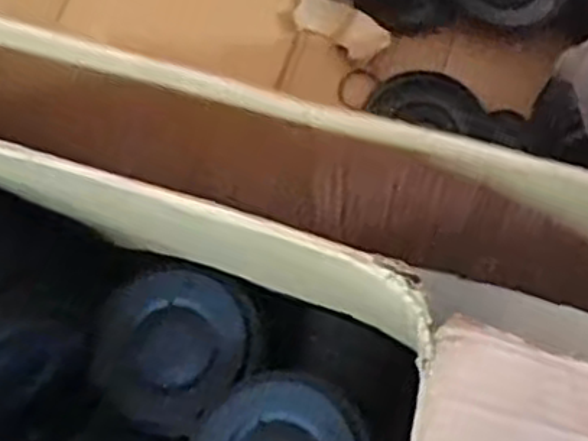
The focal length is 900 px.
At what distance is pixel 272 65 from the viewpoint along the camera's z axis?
0.874m

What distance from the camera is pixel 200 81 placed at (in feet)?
1.706

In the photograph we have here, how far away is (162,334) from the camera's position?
2.224 feet

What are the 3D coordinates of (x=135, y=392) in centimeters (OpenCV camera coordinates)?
(-10.8, 12.0, 66.9)

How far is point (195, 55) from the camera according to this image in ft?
2.881

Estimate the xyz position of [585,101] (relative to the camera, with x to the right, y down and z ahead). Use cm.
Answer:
(20.7, -8.4, 61.6)

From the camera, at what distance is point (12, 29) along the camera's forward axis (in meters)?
0.539

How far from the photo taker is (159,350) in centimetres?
67.4

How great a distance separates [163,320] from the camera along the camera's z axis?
2.236 ft

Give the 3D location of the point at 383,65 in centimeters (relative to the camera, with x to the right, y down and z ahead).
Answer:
(8.5, -14.5, 84.0)

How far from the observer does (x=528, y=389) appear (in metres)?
0.467

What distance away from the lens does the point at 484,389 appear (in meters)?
0.451
